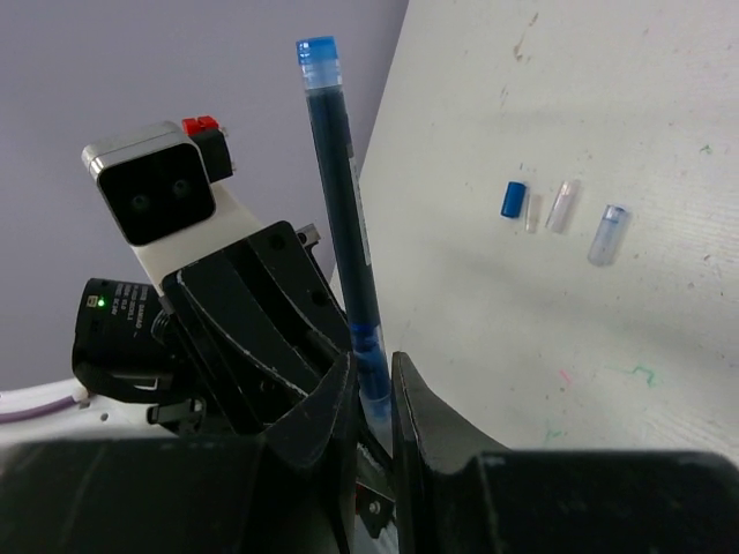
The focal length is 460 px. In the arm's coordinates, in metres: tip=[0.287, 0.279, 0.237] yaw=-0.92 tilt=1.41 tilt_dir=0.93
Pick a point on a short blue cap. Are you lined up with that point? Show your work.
Short blue cap: at (513, 199)
Where the gripper would land, going straight down: (723, 387)
Offset right in the image ≈ -0.118 m
Offset up in the image ≈ 0.180 m
Image right, in the arm's axes = (cos(yaw), sin(yaw)) = (cos(-0.92), sin(-0.92)) = (0.606, -0.796)
Image up, in the arm's axes = (-sin(yaw), cos(yaw)) = (0.796, 0.606)
Move = offset right · image right + offset up · image up = -0.118 · (0.606, -0.796) + 0.180 · (0.796, 0.606) = (0.072, 0.203) m
New position = tip + move = (0.287, 0.279) + (0.072, 0.203) = (0.359, 0.482) m
Distance to move = √(0.072² + 0.203²) = 0.215 m
Lined up (within 0.02 m)? 0.215 ≥ 0.02, so no
